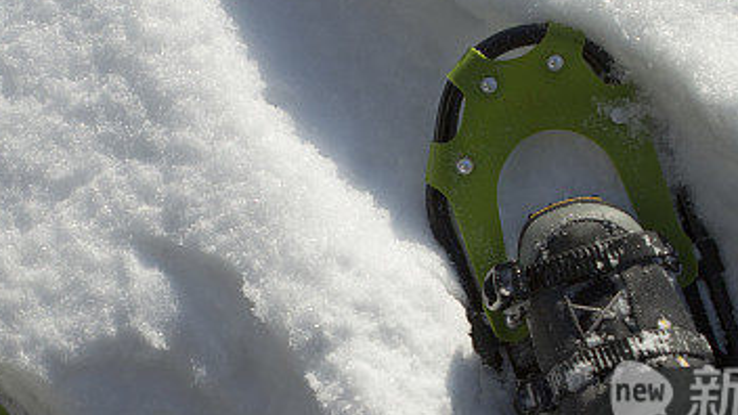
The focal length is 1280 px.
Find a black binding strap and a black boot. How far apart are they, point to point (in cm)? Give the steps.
Black binding strap: at (575, 267), depth ≈ 96.5 cm
Black boot: at (594, 302), depth ≈ 97.2 cm
Gap in the image plane ≈ 3.1 cm
Depth gap = 97.2 − 96.5 = 0.7 cm
Total distance = √(gap in the image plane² + depth gap²) = √(3.1² + 0.7²) = 3.2 cm
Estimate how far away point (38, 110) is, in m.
1.001
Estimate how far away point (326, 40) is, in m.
1.014
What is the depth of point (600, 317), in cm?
96.1
